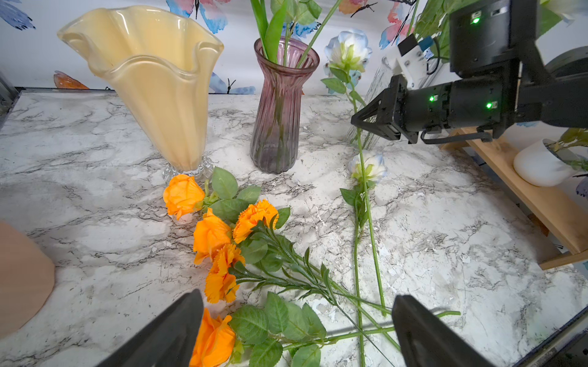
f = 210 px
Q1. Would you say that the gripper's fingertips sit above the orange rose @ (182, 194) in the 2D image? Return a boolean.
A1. False.

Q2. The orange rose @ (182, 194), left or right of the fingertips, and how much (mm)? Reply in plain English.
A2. To line the gripper up with the orange rose @ (182, 194), it needs to move 181 mm left.

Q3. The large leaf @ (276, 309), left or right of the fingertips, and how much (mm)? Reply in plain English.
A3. To line the gripper up with the large leaf @ (276, 309), it needs to move 28 mm left.

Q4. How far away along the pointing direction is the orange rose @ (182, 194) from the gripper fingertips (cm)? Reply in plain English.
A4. The orange rose @ (182, 194) lies ahead of the gripper tips, along the gripper axis, by 22.4 cm.

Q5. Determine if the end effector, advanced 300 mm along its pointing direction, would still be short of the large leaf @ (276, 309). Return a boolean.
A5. False

